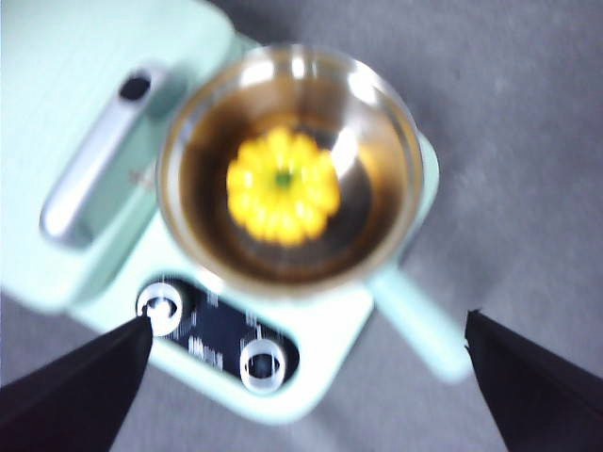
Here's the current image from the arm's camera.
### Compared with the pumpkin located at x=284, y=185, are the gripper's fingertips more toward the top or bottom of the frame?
bottom

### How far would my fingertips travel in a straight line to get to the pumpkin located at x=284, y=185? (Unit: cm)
16.6

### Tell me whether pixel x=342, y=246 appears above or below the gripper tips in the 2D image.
above

